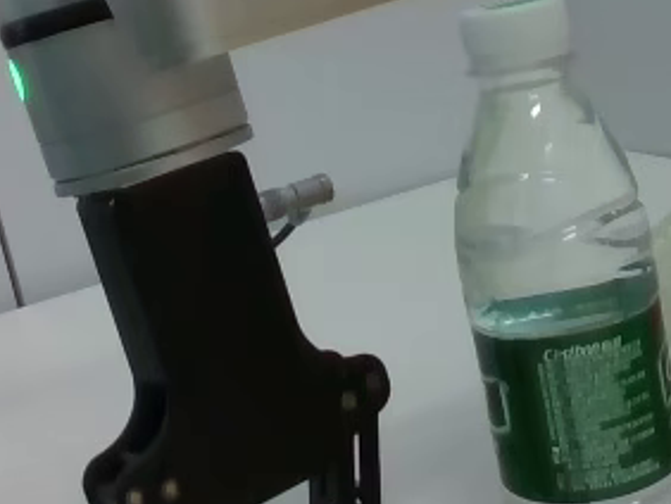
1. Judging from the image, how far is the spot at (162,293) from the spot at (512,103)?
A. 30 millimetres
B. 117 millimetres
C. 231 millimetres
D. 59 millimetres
B
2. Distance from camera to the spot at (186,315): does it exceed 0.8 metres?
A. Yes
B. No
B
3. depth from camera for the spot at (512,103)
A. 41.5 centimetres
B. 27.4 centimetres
A
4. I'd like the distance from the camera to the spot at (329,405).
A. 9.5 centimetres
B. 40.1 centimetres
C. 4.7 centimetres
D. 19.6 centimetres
B
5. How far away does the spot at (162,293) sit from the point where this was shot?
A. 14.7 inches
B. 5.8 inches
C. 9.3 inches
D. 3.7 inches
A
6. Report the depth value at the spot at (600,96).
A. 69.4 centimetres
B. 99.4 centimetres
B
